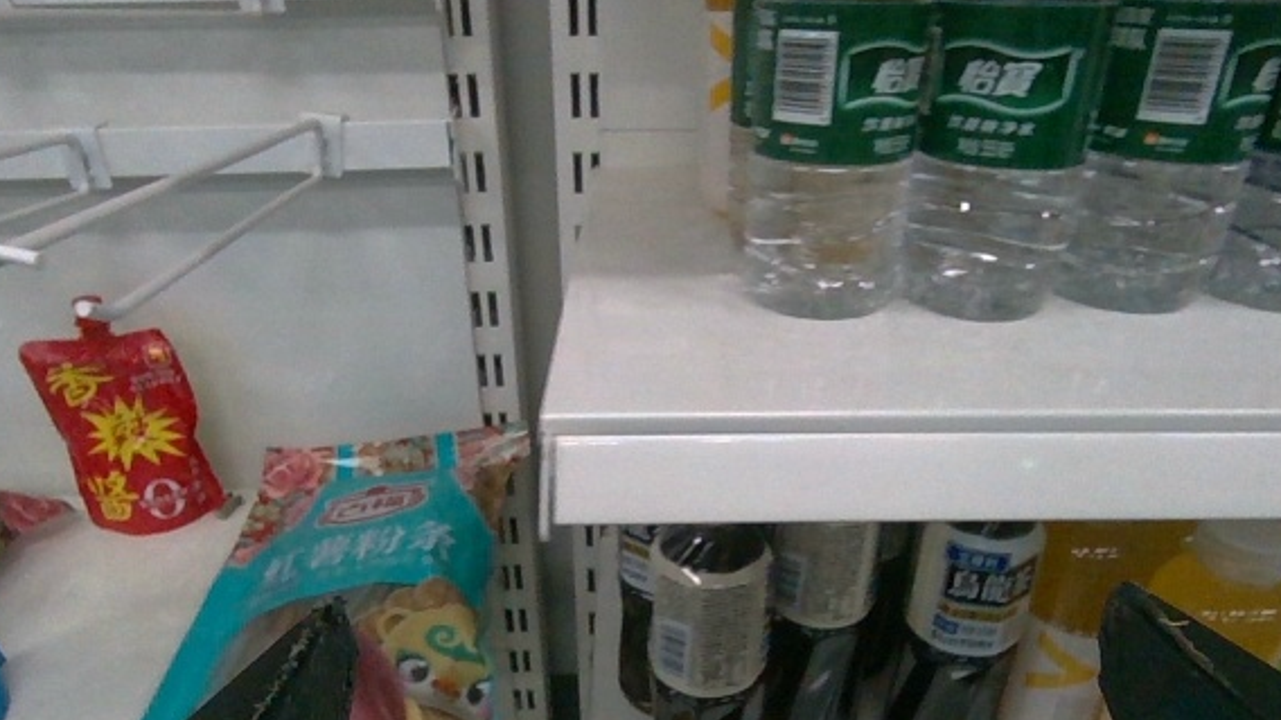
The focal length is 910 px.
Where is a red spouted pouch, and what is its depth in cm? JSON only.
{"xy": [116, 393], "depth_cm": 61.5}
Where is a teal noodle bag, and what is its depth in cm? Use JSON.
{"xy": [373, 524], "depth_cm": 58.5}
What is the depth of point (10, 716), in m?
0.506
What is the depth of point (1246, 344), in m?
0.344
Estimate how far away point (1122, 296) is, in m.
0.372
